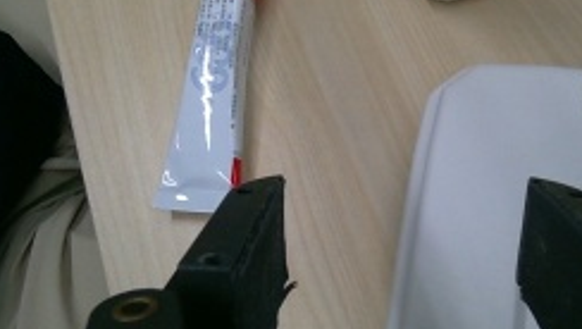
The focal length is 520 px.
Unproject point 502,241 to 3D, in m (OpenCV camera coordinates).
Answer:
(0.066, 0.024, 0.154)

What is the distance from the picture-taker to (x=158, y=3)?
0.250m

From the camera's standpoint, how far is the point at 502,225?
156 mm

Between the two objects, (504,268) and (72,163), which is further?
(72,163)

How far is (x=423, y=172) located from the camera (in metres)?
0.172

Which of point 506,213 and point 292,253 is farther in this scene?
point 292,253

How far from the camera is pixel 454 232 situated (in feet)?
0.520

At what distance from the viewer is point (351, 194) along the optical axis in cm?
19.8

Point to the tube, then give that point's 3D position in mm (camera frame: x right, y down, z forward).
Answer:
[211,70], at (-31, -37, 212)

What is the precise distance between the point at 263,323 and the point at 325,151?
0.127 m

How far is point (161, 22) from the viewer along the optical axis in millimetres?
246

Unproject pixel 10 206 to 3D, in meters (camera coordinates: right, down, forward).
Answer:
(-0.165, 0.025, 0.329)

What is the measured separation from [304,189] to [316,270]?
32mm

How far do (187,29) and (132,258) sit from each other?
10.4 centimetres

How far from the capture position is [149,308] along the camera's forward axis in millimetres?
70

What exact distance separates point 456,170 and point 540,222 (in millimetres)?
78

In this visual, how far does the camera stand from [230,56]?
0.211 meters
